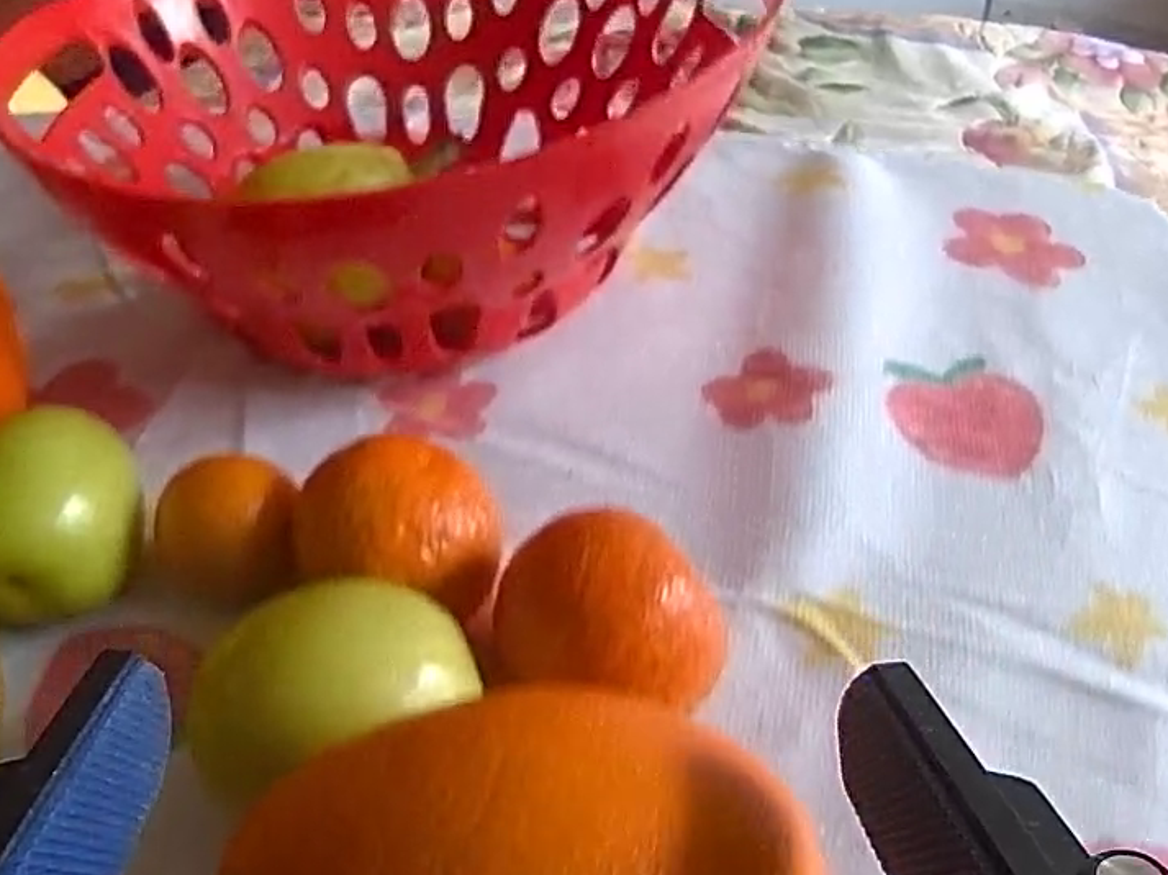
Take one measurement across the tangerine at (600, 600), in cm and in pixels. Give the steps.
Physical size ≈ 4.3 cm
Opposite edges: (500, 584), (725, 621)
Size in the image = √((725 − 500)² + (621 − 584)²) = 228 px
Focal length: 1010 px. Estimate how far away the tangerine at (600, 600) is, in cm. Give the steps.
Distance = focal length × physical size / size in the image = 1010 × 4.3 / 228 = 19.0 cm
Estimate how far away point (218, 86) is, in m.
0.37
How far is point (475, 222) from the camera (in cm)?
22.0
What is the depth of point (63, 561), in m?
0.21
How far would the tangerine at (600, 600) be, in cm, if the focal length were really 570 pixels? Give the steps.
Distance = focal length × physical size / size in the image = 570 × 4.3 / 228 = 10.8 cm
